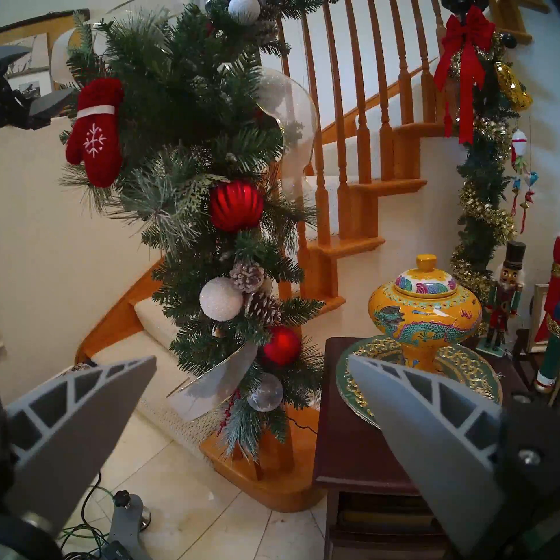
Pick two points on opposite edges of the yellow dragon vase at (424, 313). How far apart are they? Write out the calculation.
Actual size ≈ 11.3 cm
Edges: (392, 282), (454, 343)
Size in pixels = √((454 − 392)² + (343 − 282)²) = 87 px
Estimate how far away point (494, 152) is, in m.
0.718
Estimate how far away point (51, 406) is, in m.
0.066
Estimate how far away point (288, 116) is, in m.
0.335
